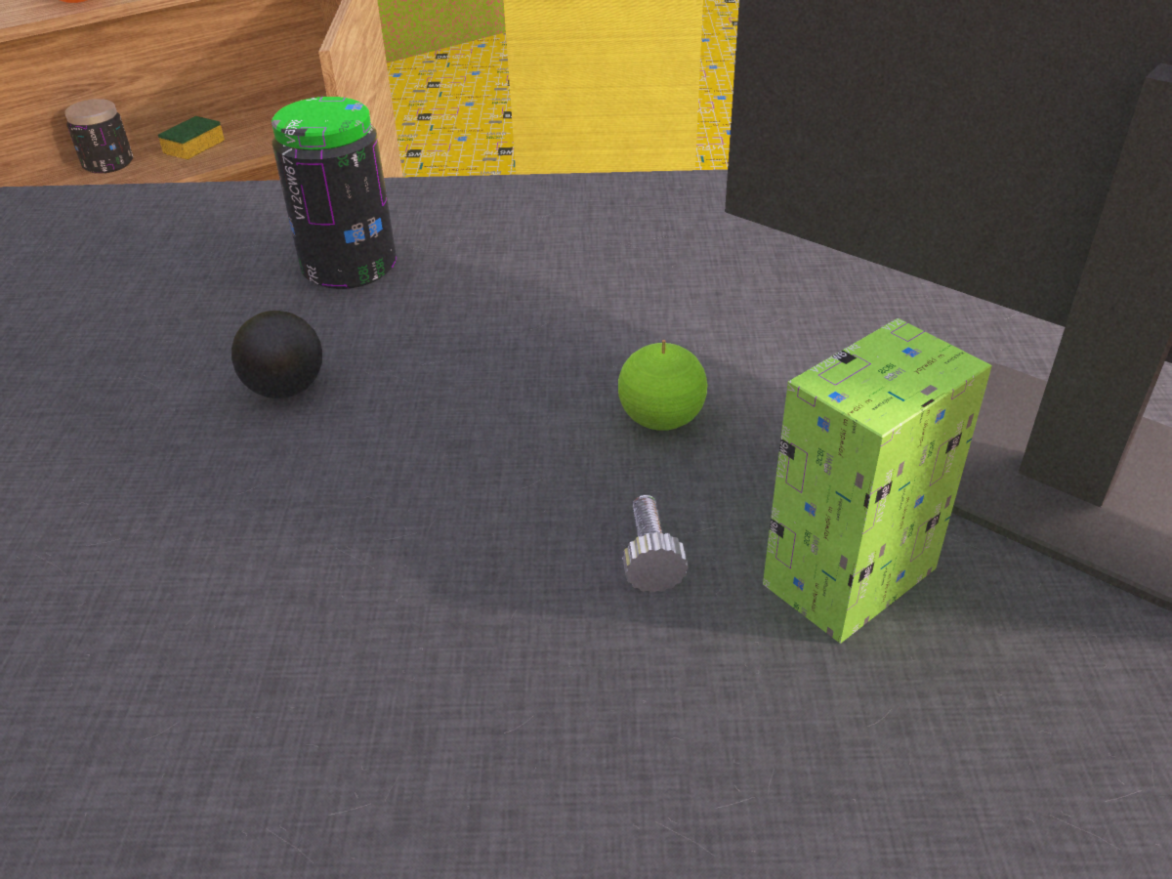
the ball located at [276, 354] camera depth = 760 millimetres
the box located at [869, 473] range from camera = 526 millimetres
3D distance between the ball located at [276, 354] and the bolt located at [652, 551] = 327 millimetres
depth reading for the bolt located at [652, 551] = 619 millimetres
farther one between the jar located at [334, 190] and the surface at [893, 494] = the jar located at [334, 190]
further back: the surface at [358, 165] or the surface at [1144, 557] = the surface at [358, 165]
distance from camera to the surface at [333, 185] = 859 millimetres
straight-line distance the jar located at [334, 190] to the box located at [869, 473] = 535 millimetres
